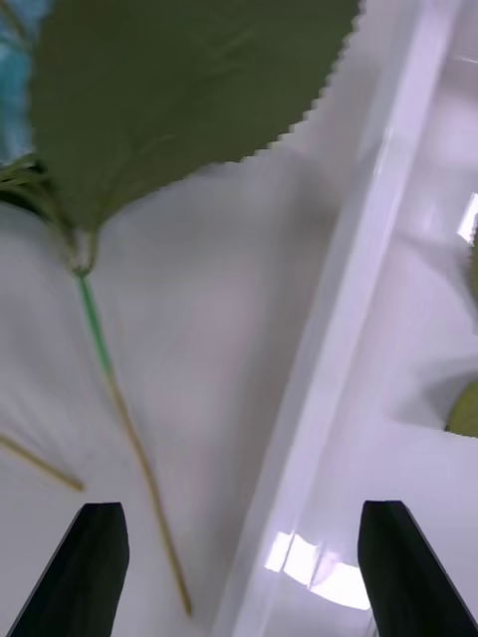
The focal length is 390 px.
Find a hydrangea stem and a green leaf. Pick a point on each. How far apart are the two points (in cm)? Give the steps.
Hydrangea stem: pixel (90, 309), depth ≈ 18.4 cm
Green leaf: pixel (463, 416), depth ≈ 17.5 cm
Offset in the image plane ≈ 17.8 cm
Depth offset = 18.4 - 17.5 = 0.9 cm
Straight-line distance = √(offset in the image plane² + depth offset²) = √(17.8² + 0.9²) = 17.8 cm
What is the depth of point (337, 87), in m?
0.170
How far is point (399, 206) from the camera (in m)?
0.172
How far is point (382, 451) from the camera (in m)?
0.183
